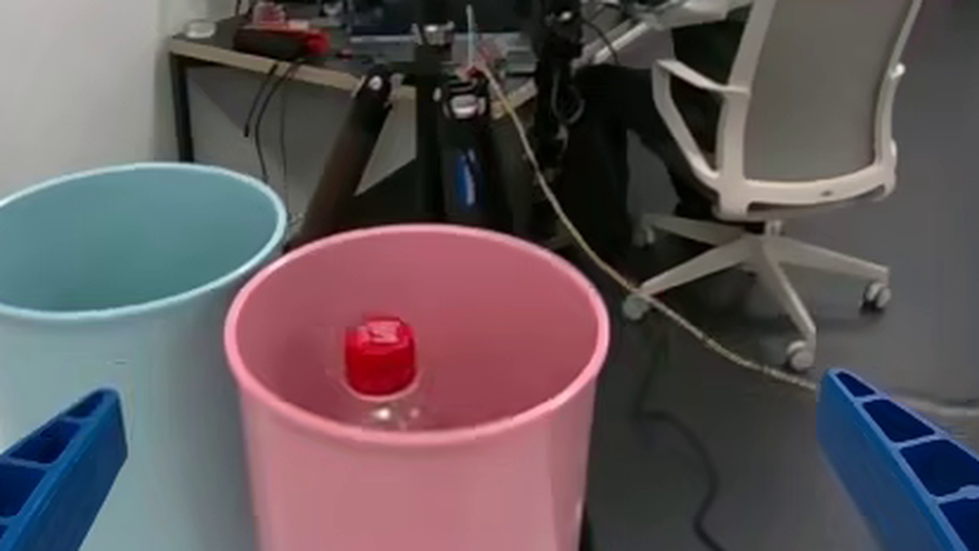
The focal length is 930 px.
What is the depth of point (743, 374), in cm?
209.6
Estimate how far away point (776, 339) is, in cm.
223.7
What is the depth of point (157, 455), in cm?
43.9
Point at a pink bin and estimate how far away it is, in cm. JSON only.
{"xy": [417, 540], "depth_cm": 34.8}
